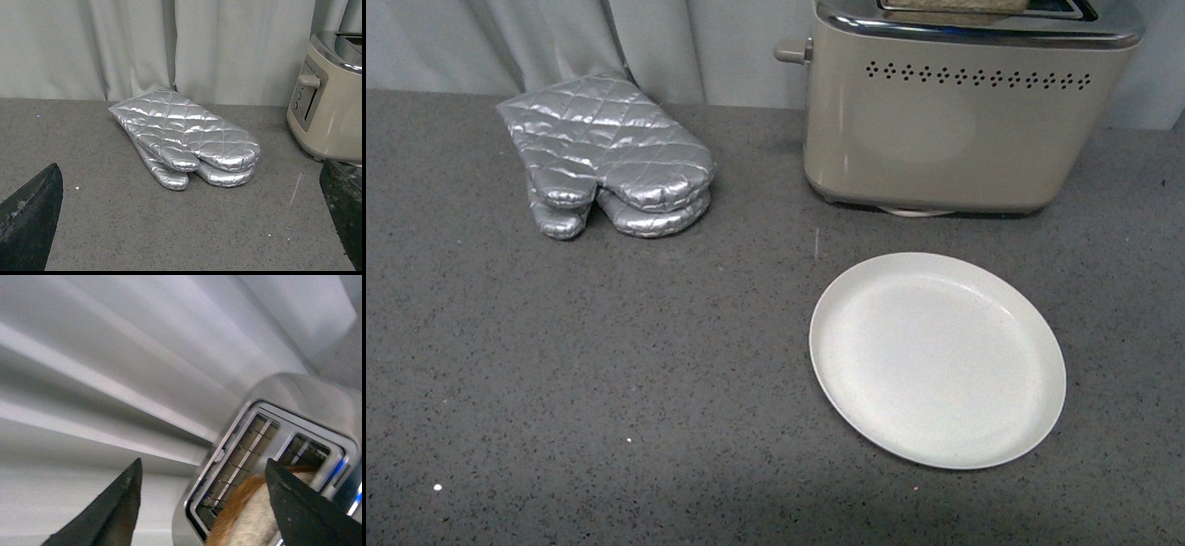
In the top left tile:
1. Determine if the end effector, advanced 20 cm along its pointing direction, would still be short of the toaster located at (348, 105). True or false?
True
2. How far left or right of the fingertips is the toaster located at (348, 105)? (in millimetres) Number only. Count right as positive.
273
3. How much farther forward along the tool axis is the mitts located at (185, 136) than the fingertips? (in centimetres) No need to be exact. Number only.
37
